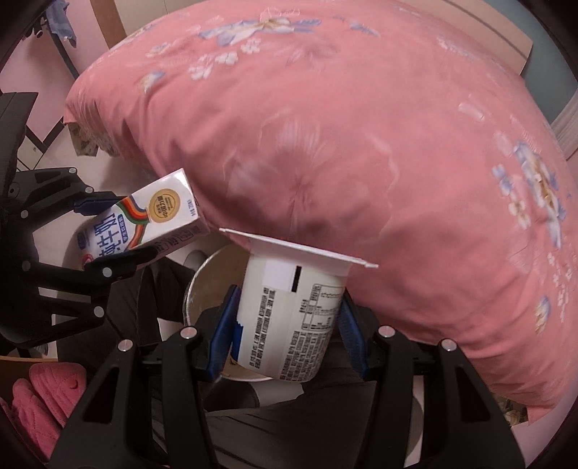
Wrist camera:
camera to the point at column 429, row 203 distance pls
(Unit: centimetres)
14.7 centimetres

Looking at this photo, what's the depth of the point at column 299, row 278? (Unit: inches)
3.1 inches

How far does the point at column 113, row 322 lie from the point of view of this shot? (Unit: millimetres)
214 millimetres

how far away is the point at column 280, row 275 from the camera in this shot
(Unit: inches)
3.2 inches

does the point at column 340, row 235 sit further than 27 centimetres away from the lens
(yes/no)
No

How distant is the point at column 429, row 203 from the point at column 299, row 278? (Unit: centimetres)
13.4 centimetres

